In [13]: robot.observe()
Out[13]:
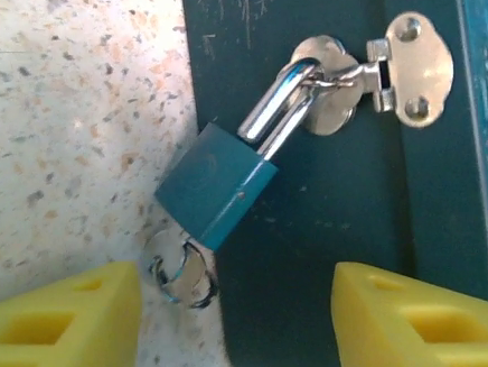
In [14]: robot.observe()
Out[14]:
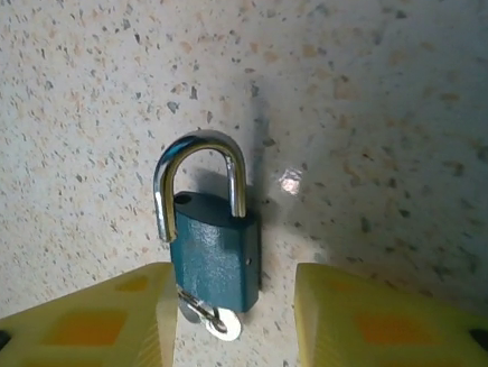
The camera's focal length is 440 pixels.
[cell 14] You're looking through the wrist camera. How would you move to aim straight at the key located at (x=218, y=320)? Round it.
0 in to the left and 1 in down, then it's aligned.
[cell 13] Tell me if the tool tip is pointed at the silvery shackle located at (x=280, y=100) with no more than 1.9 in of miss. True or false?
True
